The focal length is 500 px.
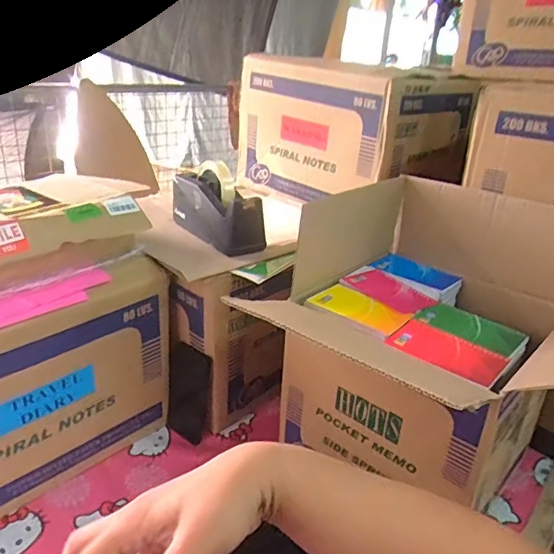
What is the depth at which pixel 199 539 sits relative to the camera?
0.902ft

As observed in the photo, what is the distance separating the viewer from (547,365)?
776 mm

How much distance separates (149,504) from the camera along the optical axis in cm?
30.2

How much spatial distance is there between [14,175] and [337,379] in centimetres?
151.5

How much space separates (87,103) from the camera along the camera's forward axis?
5.750 feet

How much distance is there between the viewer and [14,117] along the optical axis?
1.665 metres

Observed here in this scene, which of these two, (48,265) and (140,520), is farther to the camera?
(48,265)

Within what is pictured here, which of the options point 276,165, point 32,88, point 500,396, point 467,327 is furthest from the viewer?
point 32,88

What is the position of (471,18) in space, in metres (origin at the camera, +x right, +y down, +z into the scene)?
(0.422, -0.561, 1.083)

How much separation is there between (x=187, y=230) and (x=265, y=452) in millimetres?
595

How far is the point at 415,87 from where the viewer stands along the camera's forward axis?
2.930 feet

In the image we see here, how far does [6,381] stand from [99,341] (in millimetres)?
127

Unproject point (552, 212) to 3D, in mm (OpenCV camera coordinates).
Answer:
(377, -88, 682)

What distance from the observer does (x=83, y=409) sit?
2.371 feet

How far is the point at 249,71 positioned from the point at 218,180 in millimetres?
362

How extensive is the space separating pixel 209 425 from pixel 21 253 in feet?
1.363

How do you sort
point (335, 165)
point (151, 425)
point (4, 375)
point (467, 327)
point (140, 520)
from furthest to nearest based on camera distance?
point (335, 165), point (151, 425), point (467, 327), point (4, 375), point (140, 520)

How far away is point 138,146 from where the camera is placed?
1849 mm

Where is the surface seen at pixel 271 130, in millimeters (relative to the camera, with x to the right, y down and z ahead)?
(-12, -316, 1076)

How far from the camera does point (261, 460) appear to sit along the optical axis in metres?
0.325

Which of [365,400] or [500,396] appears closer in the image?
[500,396]

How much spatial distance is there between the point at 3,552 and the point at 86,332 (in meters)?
0.298

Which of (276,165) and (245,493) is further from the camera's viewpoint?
(276,165)
